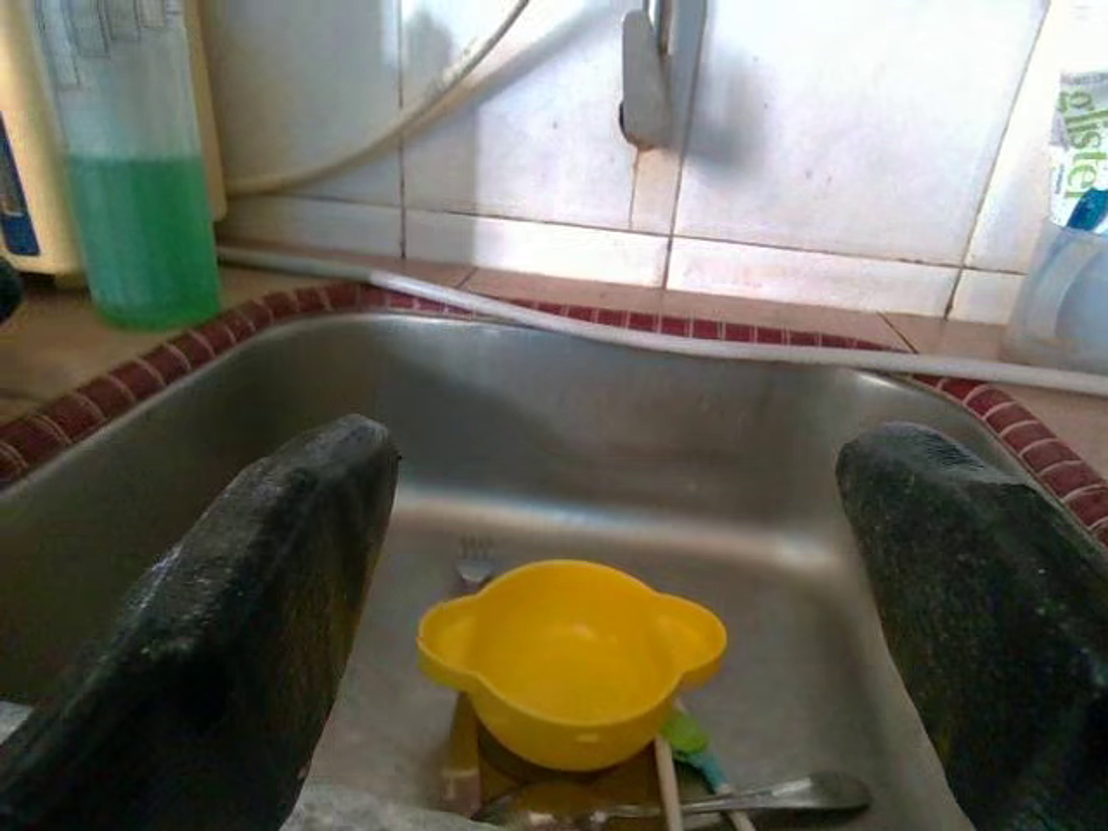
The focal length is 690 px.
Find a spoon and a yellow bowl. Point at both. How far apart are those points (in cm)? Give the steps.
Spoon: at (556, 804), depth ≈ 30.2 cm
Yellow bowl: at (572, 657), depth ≈ 35.1 cm
Difference in the image plane ≈ 4.8 cm
Depth difference = 35.1 - 30.2 = 4.9 cm
Distance = sqrt(difference in the image plane^2 + depth difference^2) = sqrt(4.8^2 + 4.9^2) = 6.9 cm
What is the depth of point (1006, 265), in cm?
45.6
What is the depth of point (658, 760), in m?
0.315
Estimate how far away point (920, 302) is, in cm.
47.2
